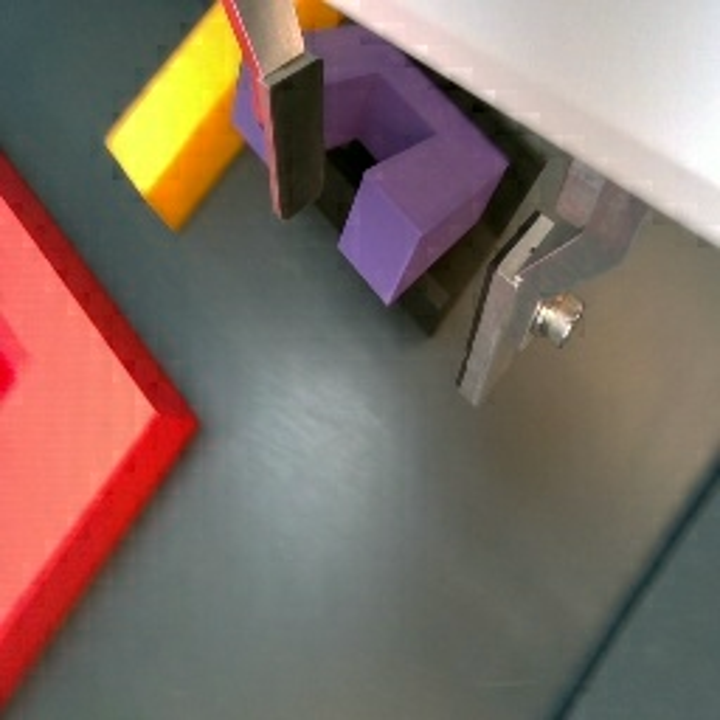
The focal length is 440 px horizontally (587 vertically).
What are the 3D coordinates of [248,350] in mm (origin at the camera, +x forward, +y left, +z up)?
(262, 61, 6)

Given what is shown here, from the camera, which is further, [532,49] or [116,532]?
[116,532]

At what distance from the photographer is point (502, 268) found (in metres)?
0.101

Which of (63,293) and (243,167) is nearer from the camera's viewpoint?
(63,293)

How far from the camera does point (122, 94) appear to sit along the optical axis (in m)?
0.293

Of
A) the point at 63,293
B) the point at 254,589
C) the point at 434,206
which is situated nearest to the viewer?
the point at 434,206

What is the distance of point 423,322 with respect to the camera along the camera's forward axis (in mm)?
241

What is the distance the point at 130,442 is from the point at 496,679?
20.4 cm

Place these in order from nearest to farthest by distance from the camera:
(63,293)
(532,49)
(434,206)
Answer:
(532,49) → (434,206) → (63,293)

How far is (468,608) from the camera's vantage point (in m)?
0.233

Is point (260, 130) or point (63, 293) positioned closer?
point (260, 130)

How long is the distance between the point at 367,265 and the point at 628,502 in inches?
6.81

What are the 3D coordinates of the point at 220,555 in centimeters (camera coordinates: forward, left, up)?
(24.7, 7.4, -8.1)

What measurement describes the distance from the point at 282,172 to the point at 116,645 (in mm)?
221

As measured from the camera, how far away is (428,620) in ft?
0.768

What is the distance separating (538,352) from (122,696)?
10.75 inches

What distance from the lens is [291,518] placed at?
247 mm

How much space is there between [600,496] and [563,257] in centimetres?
17.9

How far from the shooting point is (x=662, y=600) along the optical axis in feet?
0.703

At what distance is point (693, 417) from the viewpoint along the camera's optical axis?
0.777 feet

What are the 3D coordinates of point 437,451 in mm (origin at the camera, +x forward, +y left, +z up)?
(246, -48, -37)

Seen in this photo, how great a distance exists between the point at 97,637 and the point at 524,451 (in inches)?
9.93

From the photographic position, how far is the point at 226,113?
254 millimetres
